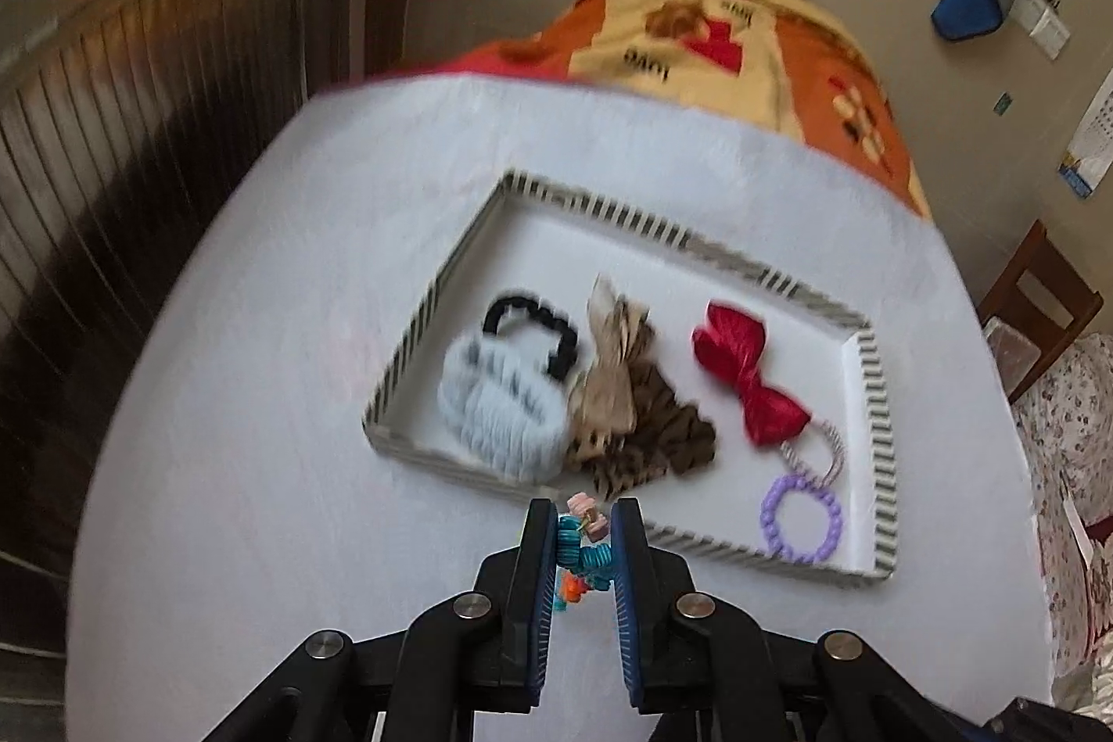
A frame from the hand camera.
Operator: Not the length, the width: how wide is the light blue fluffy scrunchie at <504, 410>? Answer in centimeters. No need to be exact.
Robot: 5 centimeters
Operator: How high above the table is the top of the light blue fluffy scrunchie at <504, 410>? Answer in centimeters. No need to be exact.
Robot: 5 centimeters
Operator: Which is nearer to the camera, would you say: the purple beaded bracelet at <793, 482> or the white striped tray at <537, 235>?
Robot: the purple beaded bracelet
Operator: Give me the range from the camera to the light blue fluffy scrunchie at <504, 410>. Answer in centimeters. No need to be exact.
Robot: 23 centimeters
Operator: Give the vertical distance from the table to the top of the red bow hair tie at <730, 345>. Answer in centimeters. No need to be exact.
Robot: 3 centimeters
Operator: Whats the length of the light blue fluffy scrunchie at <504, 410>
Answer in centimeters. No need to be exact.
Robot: 8 centimeters
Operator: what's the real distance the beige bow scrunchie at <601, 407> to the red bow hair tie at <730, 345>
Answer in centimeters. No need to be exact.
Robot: 13 centimeters
